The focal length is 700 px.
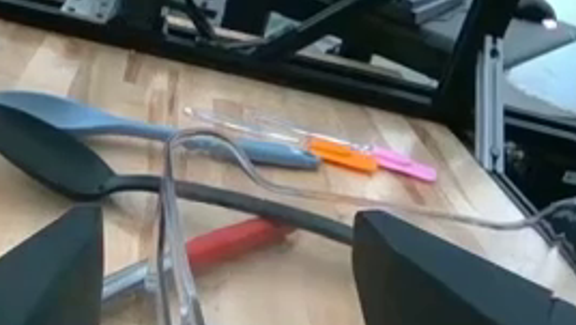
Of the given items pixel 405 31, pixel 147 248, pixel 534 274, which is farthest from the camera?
pixel 405 31

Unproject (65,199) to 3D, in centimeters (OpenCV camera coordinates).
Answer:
(-14.6, 2.4, 44.2)

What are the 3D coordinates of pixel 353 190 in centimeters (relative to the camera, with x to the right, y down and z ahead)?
(5.1, 2.2, 59.7)

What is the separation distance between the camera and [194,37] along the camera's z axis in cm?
80.6

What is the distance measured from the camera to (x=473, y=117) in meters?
0.841

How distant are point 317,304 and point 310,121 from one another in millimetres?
301

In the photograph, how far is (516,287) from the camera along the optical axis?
84mm

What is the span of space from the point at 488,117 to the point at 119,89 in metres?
0.396

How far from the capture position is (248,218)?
0.481m

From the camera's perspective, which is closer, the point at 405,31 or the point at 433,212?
the point at 433,212

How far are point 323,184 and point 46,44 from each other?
0.316 meters

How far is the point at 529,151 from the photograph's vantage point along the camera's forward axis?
2.916 feet

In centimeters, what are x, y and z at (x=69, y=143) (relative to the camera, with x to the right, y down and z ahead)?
(-15.3, -1.3, 47.0)

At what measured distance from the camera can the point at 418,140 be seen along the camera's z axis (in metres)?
0.743

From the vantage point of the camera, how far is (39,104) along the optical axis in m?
0.512

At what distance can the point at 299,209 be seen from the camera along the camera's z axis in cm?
52.9

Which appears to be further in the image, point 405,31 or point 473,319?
point 405,31

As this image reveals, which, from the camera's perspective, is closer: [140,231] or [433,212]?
[140,231]

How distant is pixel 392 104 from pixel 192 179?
1.212 ft

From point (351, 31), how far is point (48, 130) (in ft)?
1.787

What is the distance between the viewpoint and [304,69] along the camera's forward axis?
0.807 metres

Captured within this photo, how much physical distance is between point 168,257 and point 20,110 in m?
0.174

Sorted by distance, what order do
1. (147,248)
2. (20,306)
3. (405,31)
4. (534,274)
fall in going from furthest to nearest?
(405,31), (534,274), (147,248), (20,306)
